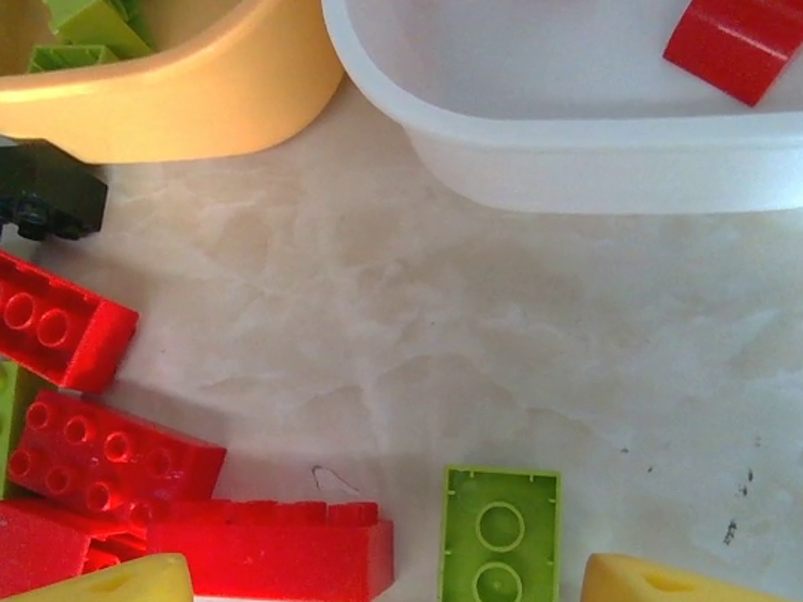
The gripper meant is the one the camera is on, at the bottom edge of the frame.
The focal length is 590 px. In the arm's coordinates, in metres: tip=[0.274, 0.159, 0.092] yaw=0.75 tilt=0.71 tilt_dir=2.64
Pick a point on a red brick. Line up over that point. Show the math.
Red brick: at (272, 550)
Spot straight below the gripper: (453, 544)
Gap right in the image ≈ -0.044 m
Gap up in the image ≈ 0.000 m
Image right, in the arm's axes = (cos(yaw), sin(yaw)) = (cos(0.75), sin(0.75)) = (0.732, 0.682)
Image up, in the arm's axes = (-sin(yaw), cos(yaw)) = (-0.682, 0.732)
Move = gap right × image right + gap up × image up = -0.044 × (0.732, 0.682) + 0.000 × (-0.682, 0.732) = (-0.032, -0.030) m
Target = tip + move = (0.274, 0.159) + (-0.032, -0.030) = (0.242, 0.129) m
Length of the move = √((-0.032)² + (-0.030)²) = 0.044 m
Lined up before moving (within 0.02 m)? 0.044 ≥ 0.02, so no
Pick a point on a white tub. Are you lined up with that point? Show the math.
White tub: at (577, 147)
Spot straight below the gripper: (453, 544)
Gap right in the image ≈ 0.037 m
Gap up in the image ≈ 0.082 m
Image right, in the arm's axes = (cos(yaw), sin(yaw)) = (cos(0.75), sin(0.75)) = (0.732, 0.682)
Image up, in the arm's axes = (-sin(yaw), cos(yaw)) = (-0.682, 0.732)
Move = gap right × image right + gap up × image up = 0.037 × (0.732, 0.682) + 0.082 × (-0.682, 0.732) = (-0.029, 0.085) m
Target = tip + move = (0.274, 0.159) + (-0.029, 0.085) = (0.245, 0.244) m
Length of the move = √((-0.029)² + 0.085²) = 0.090 m
Lined up (within 0.02 m)? 0.090 ≥ 0.02, so no
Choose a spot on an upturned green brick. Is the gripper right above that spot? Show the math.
Upturned green brick: at (500, 580)
Spot straight below the gripper: (453, 544)
Gap right in the image ≈ 0.013 m
Gap up in the image ≈ -0.009 m
Image right, in the arm's axes = (cos(yaw), sin(yaw)) = (cos(0.75), sin(0.75)) = (0.732, 0.682)
Image up, in the arm's axes = (-sin(yaw), cos(yaw)) = (-0.682, 0.732)
Move = gap right × image right + gap up × image up = 0.013 × (0.732, 0.682) + (-0.009) × (-0.682, 0.732) = (0.016, 0.002) m
Target = tip + move = (0.274, 0.159) + (0.016, 0.002) = (0.290, 0.161) m
Length of the move = √(0.016² + 0.002²) = 0.016 m
Lined up (within 0.02 m)? 0.016 < 0.02, so yes
